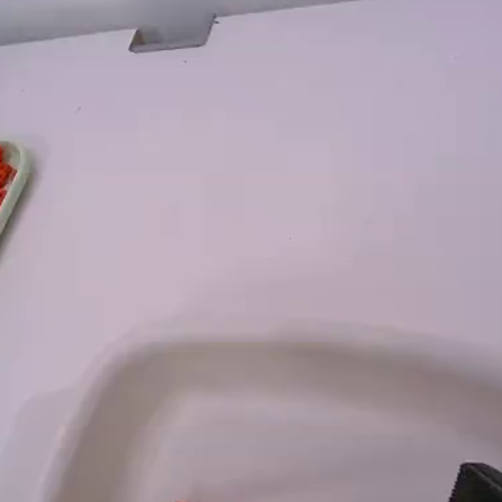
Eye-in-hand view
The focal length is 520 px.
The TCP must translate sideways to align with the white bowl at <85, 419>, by 5 centimetres to the left.
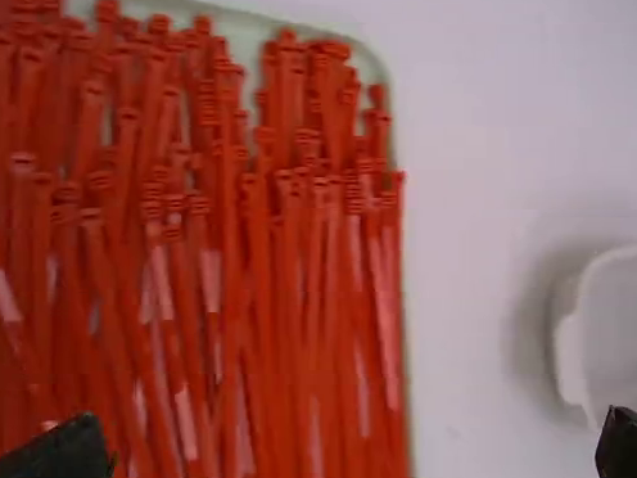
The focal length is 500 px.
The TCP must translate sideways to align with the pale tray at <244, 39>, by 6 centimetres to the left.
